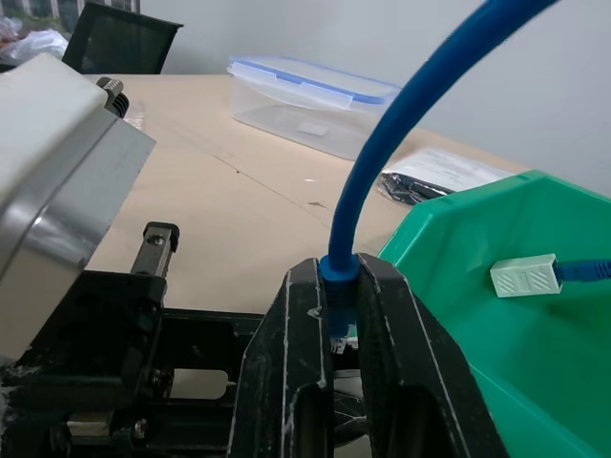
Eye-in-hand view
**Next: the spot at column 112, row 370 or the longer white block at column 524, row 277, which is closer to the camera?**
spot at column 112, row 370

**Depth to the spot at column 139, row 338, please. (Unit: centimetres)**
9.6

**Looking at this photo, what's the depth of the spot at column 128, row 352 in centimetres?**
8.8

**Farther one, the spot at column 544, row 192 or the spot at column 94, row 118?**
spot at column 544, row 192

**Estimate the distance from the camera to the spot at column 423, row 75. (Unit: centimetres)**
6.2

